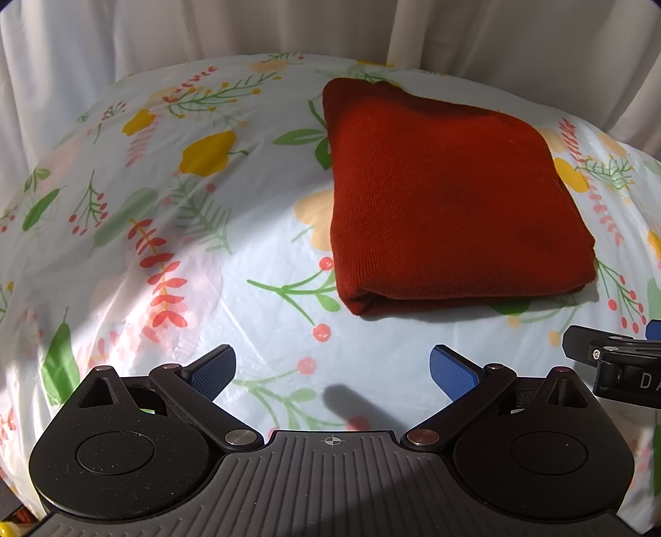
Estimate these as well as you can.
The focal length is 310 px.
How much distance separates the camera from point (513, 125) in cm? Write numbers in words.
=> twenty-five centimetres
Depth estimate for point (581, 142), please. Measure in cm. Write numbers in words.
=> thirty-two centimetres
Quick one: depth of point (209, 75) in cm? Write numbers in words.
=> thirty-nine centimetres
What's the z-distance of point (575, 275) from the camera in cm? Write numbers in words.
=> eighteen centimetres
